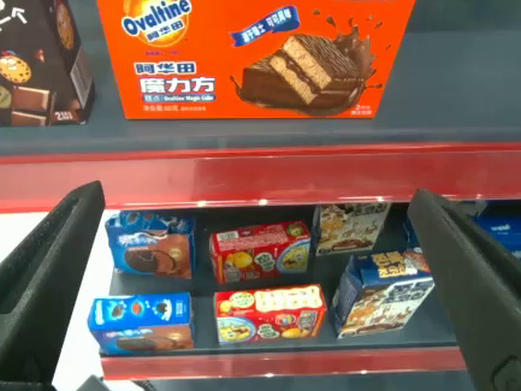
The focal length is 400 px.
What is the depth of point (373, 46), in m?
0.20
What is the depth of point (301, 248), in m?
0.49
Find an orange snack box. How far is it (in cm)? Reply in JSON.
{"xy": [264, 313], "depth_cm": 43.0}
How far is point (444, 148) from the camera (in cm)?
21.8
